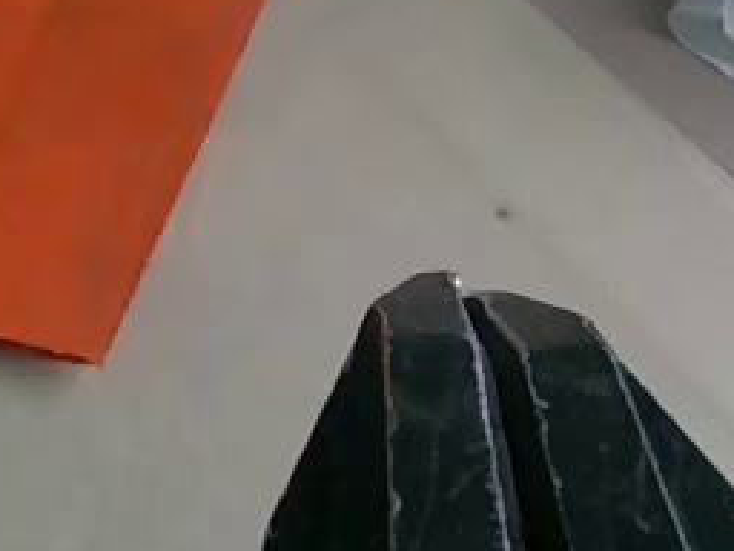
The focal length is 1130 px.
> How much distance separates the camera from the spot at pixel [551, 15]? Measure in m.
0.291 metres.
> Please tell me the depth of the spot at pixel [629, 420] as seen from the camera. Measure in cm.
7.3 centimetres.
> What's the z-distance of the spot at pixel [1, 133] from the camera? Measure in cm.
22.0 centimetres.
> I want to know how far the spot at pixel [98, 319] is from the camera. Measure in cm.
19.7 centimetres.
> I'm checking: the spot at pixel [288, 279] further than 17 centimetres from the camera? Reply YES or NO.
YES.
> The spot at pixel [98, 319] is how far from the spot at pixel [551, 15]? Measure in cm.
15.4 centimetres.
